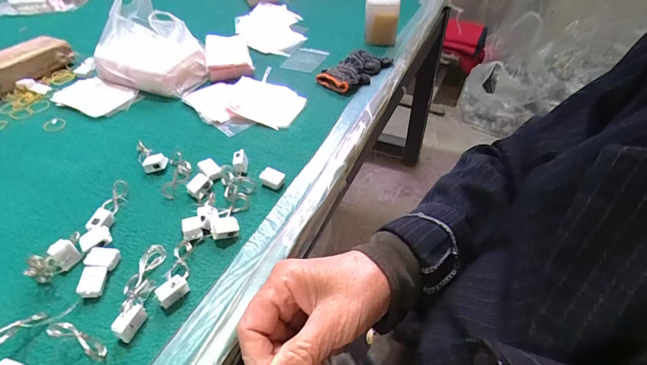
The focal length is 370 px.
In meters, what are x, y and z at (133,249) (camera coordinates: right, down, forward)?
(-0.201, 0.071, 0.389)

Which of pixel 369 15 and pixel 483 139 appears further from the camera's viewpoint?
pixel 483 139

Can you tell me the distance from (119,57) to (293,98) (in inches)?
12.16

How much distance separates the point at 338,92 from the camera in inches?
24.27

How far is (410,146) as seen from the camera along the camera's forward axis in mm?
1347

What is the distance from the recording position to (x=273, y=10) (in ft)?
2.97

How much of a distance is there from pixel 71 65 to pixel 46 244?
17.89 inches

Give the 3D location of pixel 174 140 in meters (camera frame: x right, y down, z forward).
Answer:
(-0.215, -0.060, 0.529)

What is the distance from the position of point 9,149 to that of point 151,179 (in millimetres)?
235

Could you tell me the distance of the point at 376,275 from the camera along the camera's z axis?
243mm

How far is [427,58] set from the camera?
992 mm

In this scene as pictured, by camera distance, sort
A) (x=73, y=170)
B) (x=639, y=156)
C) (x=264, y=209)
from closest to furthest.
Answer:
(x=639, y=156), (x=264, y=209), (x=73, y=170)

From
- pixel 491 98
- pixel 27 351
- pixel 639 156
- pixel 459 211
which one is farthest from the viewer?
pixel 491 98

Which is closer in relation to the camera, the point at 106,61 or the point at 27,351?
the point at 27,351

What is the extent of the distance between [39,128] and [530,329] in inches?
26.39

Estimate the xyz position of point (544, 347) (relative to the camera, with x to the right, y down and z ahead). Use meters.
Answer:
(0.112, 0.084, 0.187)

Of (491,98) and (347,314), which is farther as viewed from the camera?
(491,98)

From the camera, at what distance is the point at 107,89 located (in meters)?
0.64

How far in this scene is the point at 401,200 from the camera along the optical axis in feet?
4.09

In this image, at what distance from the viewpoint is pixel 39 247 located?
1.301 feet

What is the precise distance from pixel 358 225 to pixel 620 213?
1.03 metres

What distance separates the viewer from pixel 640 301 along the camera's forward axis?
6.28 inches

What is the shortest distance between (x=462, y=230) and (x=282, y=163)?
0.28m
